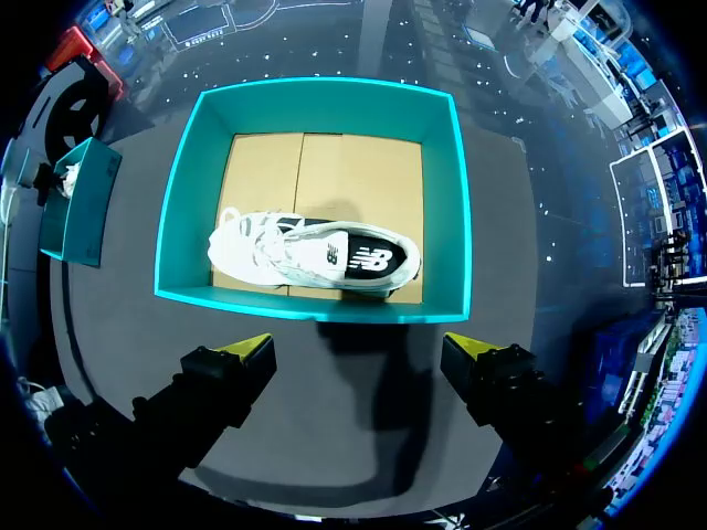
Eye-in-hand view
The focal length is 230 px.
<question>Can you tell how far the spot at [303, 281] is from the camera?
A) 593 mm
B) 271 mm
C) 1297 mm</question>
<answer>B) 271 mm</answer>
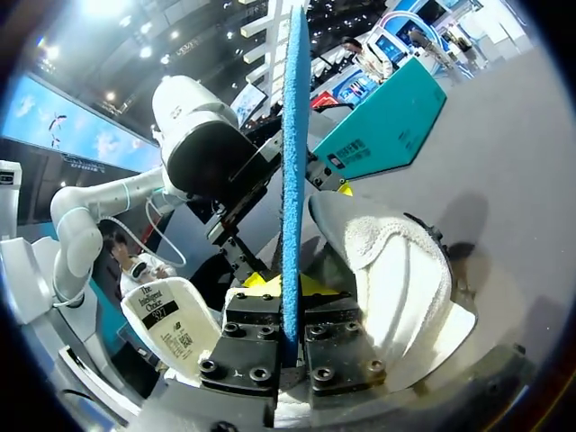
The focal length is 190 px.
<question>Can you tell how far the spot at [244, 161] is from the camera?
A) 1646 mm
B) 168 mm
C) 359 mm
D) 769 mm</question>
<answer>B) 168 mm</answer>
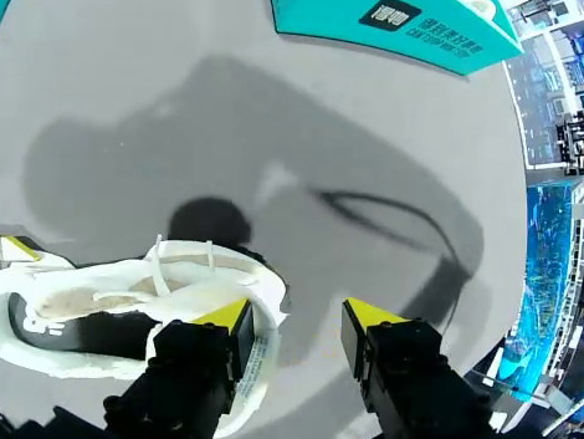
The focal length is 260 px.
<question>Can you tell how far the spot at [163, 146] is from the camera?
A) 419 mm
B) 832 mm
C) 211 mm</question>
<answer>C) 211 mm</answer>
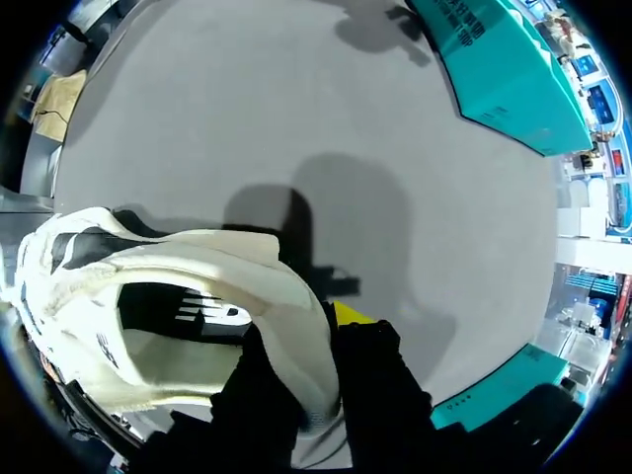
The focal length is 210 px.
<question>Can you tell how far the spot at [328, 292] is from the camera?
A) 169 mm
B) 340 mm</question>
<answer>A) 169 mm</answer>
